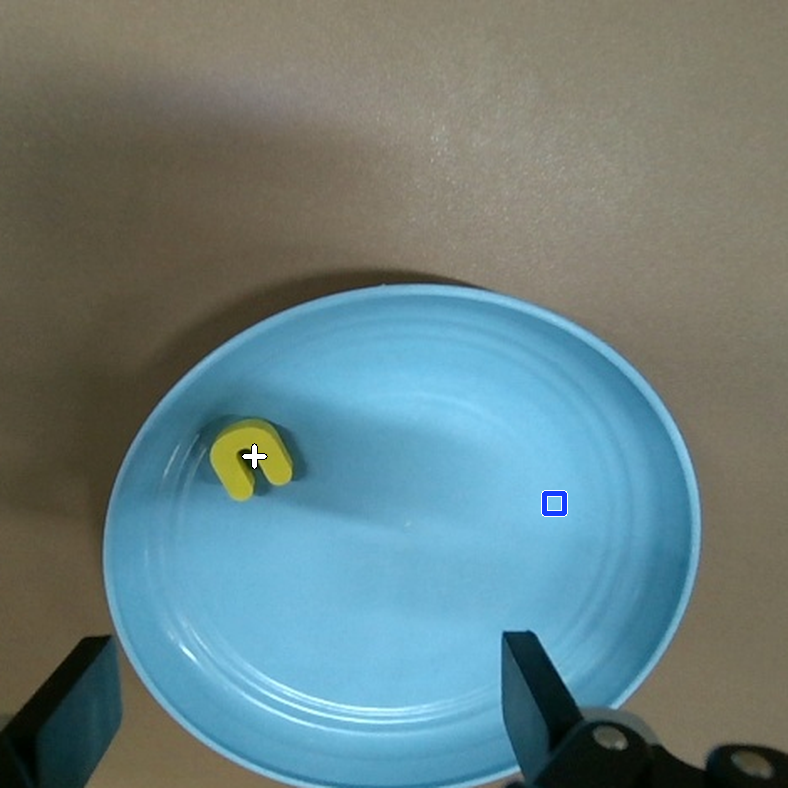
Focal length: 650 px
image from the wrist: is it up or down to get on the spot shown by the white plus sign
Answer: Up.
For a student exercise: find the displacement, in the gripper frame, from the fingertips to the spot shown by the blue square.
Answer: Right 8.2 cm; up 1.7 cm; forward 6.8 cm.
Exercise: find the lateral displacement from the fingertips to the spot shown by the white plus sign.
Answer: Left 2.2 cm.
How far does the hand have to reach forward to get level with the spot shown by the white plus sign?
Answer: About 5.9 cm.
